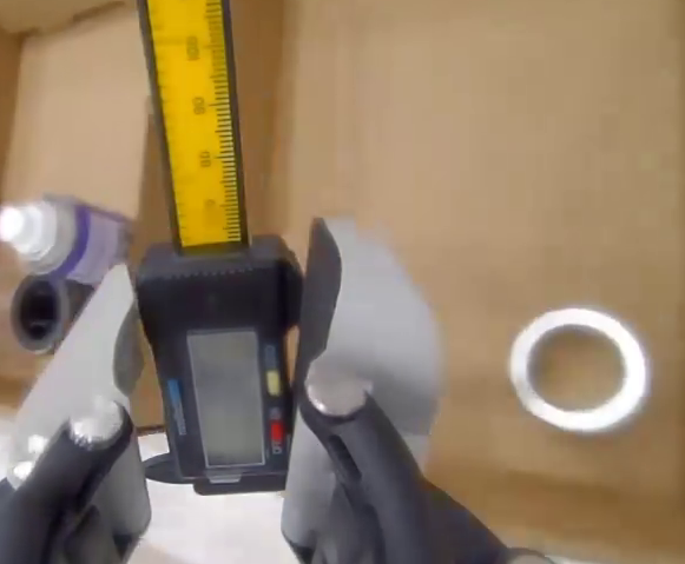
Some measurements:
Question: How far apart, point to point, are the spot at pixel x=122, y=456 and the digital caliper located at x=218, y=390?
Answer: Around 0.044 meters.

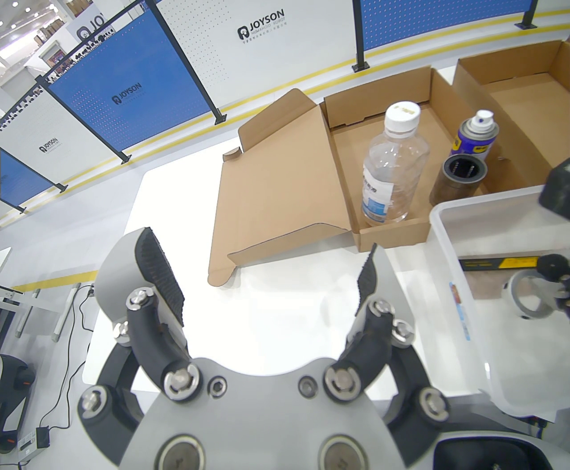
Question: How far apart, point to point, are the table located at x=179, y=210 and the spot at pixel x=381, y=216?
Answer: Around 0.461 meters.

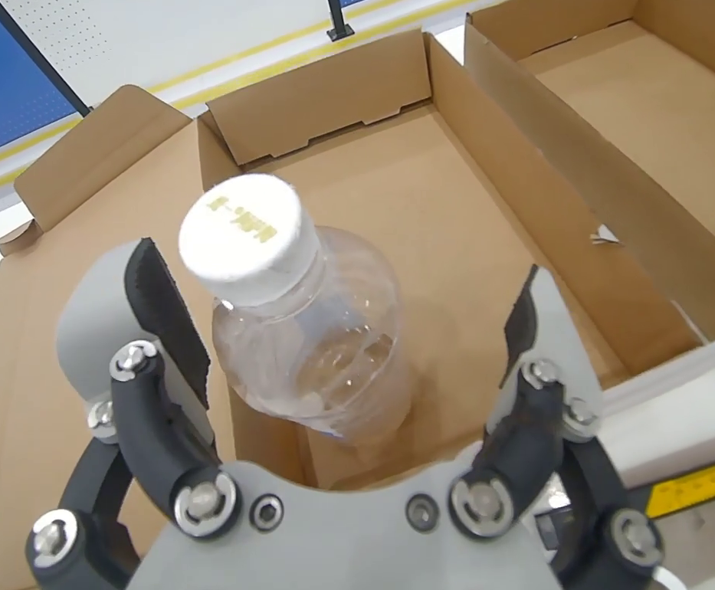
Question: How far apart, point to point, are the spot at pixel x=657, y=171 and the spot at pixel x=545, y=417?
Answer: Around 0.303 meters.

